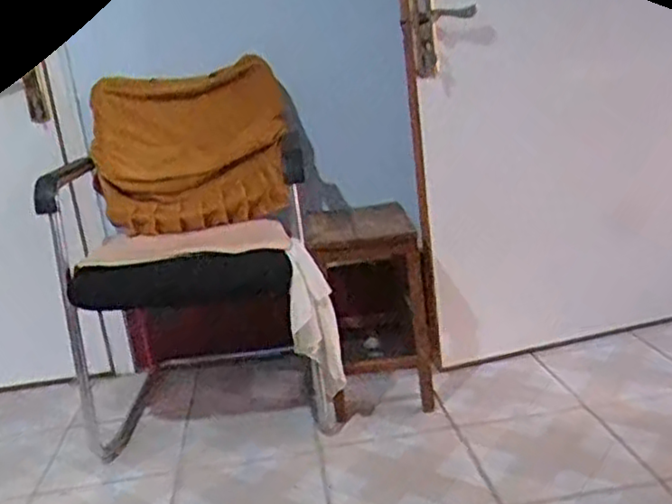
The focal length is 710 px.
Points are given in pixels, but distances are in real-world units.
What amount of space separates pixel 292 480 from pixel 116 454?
39.7cm

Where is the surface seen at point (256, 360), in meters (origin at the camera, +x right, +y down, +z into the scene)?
(-0.187, 0.255, 1.666)

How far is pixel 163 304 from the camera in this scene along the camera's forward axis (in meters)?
1.632

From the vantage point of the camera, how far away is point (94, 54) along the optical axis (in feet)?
5.796

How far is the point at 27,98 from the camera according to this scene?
1742 millimetres

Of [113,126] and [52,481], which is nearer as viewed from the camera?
[52,481]

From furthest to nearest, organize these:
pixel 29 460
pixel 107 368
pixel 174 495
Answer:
pixel 107 368 > pixel 29 460 > pixel 174 495

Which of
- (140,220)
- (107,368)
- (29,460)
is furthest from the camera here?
(107,368)

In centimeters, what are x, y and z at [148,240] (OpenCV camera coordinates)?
(-38.5, -2.3, 146.1)

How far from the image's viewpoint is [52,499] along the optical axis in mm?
1371

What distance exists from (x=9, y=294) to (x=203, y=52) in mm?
815

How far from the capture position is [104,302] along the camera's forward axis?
1.639m

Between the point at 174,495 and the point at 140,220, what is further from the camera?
the point at 140,220

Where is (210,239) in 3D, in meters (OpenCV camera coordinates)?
(-0.257, -0.025, 1.461)

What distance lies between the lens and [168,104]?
5.507 ft

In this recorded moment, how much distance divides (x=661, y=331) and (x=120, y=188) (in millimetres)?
1243

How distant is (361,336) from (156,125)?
72.7 centimetres

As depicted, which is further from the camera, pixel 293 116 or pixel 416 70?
pixel 293 116

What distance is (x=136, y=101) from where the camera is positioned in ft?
5.492

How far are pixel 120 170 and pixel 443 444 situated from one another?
95.2cm

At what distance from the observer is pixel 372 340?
1813 millimetres

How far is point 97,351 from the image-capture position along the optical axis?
73.00 inches

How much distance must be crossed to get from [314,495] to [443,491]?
0.752 feet
